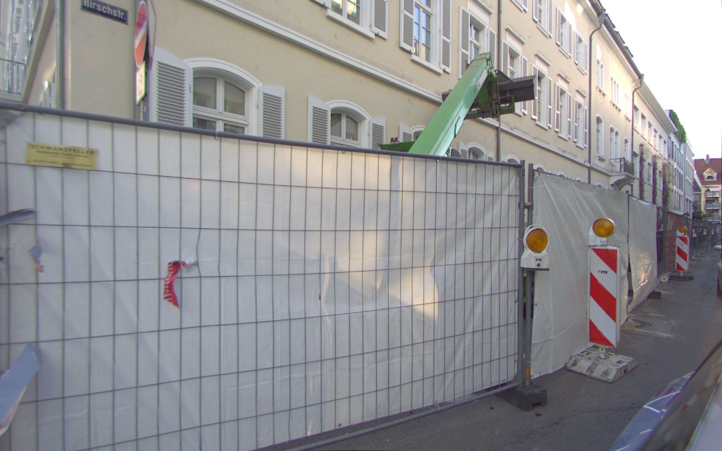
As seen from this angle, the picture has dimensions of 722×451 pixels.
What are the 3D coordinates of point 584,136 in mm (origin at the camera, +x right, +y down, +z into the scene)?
(12575, -4479, 20596)

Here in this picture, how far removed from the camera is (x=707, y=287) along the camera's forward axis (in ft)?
30.2

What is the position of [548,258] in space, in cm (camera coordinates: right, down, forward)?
(161, 30, 314)

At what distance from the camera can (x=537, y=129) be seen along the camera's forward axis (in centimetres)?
1574

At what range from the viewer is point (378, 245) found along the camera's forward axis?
256 centimetres

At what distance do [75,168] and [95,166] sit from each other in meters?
0.09

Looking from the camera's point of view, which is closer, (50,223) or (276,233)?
(50,223)

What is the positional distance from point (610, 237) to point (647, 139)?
130 feet

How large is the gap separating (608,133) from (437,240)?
2688cm

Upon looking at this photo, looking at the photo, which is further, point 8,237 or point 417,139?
point 417,139

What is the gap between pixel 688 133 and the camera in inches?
2236

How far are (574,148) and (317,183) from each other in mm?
20506

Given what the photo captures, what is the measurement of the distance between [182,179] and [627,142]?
34.0 meters

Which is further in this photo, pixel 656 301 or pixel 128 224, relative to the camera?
pixel 656 301

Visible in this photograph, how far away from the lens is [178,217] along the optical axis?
80.1 inches

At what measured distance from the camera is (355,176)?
248 centimetres

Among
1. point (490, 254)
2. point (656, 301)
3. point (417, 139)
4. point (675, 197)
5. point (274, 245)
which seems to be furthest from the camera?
point (675, 197)

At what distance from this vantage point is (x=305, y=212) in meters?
2.35

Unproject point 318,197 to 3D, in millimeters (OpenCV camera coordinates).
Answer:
(-243, -148, 2393)

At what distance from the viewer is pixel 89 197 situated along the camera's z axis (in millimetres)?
1828

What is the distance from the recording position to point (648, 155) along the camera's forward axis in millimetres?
35000

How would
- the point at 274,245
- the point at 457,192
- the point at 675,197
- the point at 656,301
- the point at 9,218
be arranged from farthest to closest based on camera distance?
the point at 675,197
the point at 656,301
the point at 457,192
the point at 274,245
the point at 9,218

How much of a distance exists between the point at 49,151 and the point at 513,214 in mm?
3149
